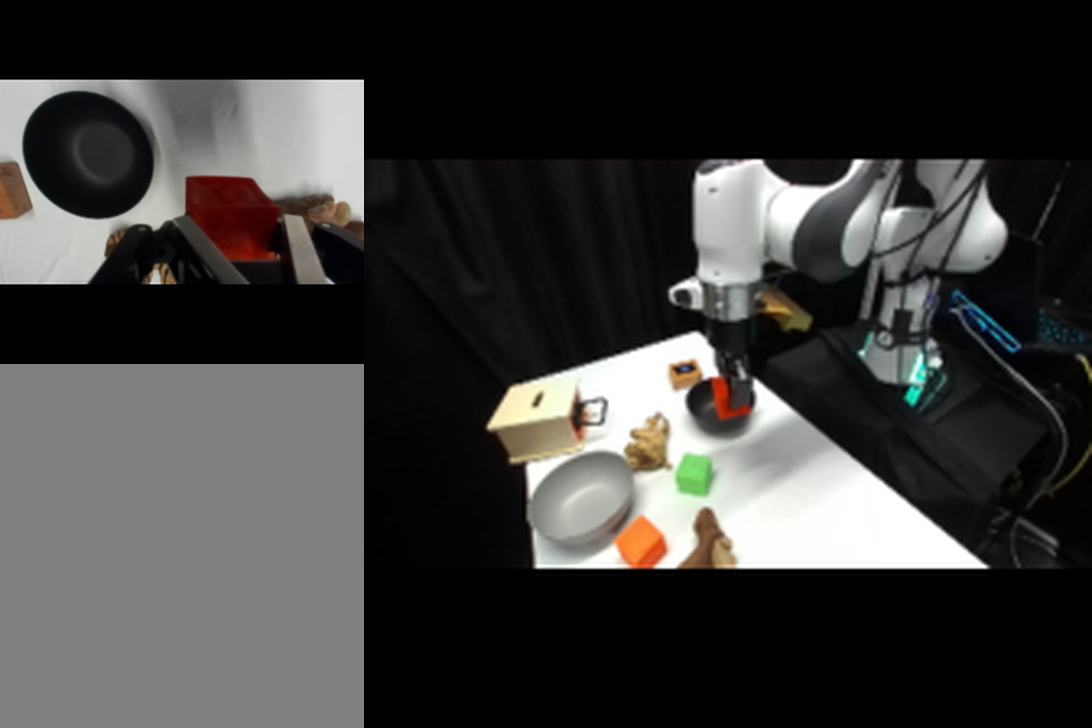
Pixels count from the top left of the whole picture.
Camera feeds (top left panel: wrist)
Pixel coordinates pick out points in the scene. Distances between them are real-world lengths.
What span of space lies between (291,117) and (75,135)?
1.089 feet

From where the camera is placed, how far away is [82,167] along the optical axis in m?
0.323

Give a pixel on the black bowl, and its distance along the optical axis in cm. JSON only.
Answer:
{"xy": [88, 153], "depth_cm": 31.7}

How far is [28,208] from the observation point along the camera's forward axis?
0.342 meters

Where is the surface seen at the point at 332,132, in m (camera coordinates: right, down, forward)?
(0.230, -0.080, 0.302)

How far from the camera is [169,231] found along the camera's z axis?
0.109 m

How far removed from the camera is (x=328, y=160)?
0.315m

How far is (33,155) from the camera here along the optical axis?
267 mm

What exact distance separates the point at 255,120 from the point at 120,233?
0.929 feet

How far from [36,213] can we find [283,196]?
43.9cm

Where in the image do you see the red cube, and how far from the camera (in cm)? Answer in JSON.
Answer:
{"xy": [229, 213], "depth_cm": 11.7}

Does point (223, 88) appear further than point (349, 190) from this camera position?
No

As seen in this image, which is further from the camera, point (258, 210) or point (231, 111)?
point (231, 111)

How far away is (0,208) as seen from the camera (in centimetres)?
31.2

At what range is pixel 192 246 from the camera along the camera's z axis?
3.42 inches

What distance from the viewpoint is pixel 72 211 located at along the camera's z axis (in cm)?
28.5

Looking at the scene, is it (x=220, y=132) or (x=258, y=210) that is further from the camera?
(x=220, y=132)

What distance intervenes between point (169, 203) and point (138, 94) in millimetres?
181

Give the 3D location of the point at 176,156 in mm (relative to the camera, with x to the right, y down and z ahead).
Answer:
(-10, -45, 320)
